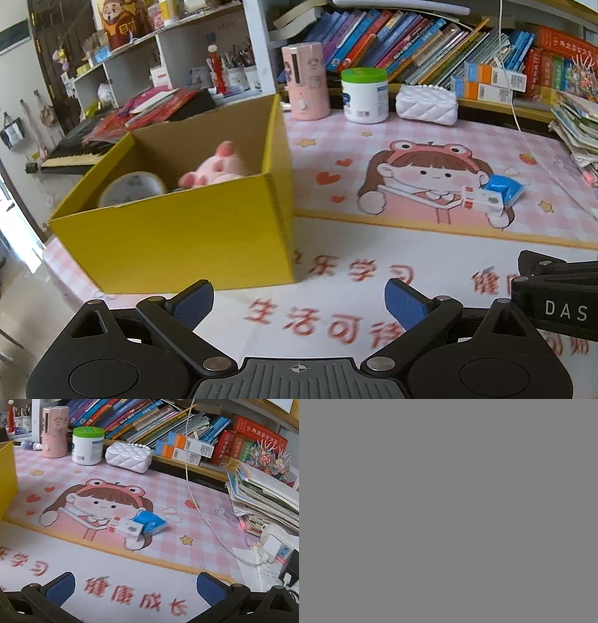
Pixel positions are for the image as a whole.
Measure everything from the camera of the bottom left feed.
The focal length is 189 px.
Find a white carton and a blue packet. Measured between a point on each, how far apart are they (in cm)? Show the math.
White carton: at (127, 528), depth ~ 30.8 cm
Blue packet: at (150, 522), depth ~ 31.9 cm
Offset in the image plane ~ 3.9 cm
Depth offset = 31.9 - 30.8 = 1.1 cm
Straight-line distance = sqrt(offset in the image plane**2 + depth offset**2) = sqrt(3.9**2 + 1.1**2) = 4.1 cm
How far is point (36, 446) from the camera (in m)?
0.54
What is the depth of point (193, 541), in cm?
33.5
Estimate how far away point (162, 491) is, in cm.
46.0
